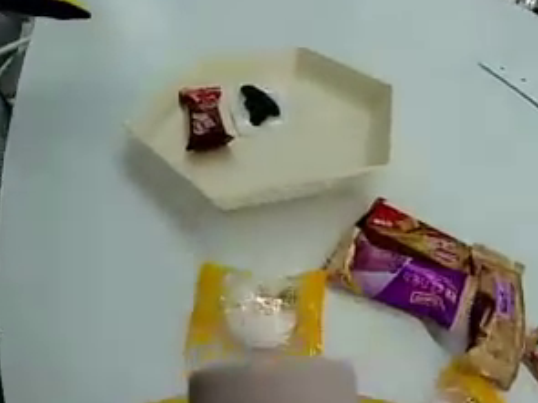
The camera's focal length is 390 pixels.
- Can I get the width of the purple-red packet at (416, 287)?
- around 2.9 cm
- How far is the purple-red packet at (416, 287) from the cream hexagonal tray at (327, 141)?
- around 14.5 cm
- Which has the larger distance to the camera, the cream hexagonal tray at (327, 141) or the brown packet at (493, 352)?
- the cream hexagonal tray
